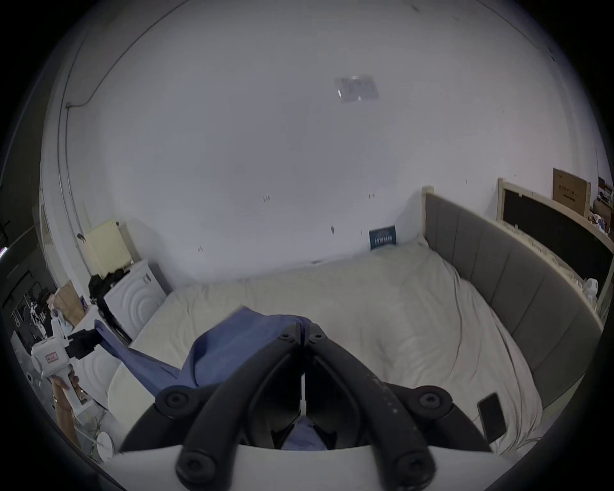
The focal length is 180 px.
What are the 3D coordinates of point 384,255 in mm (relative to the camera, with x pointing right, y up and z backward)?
(446, -55, -986)

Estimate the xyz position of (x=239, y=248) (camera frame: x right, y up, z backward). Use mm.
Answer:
(-465, -15, -1191)

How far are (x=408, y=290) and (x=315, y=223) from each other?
0.643 meters

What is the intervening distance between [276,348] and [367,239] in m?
1.112

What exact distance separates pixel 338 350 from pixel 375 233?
1106mm

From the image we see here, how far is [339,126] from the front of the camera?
838mm

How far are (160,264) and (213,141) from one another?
1229mm

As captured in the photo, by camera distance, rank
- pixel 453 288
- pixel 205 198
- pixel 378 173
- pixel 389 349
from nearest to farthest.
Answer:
pixel 389 349 < pixel 453 288 < pixel 378 173 < pixel 205 198

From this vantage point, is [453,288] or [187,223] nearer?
[453,288]

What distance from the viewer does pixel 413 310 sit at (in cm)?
59.4

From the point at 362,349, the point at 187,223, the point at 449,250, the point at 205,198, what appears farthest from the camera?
the point at 187,223

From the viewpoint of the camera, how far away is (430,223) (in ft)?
2.816

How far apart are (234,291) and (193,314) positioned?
0.303 metres

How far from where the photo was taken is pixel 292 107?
2.624ft

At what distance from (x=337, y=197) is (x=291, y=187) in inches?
10.57

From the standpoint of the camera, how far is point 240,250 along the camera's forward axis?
1197mm

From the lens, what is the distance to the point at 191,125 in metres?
0.831

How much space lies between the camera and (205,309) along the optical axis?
0.939m

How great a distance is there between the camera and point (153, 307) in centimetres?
113.0

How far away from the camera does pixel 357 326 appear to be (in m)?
0.625

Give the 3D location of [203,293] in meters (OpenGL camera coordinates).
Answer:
(-0.723, -0.331, -1.113)

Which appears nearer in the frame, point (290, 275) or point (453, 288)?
point (453, 288)

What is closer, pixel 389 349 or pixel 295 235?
pixel 389 349
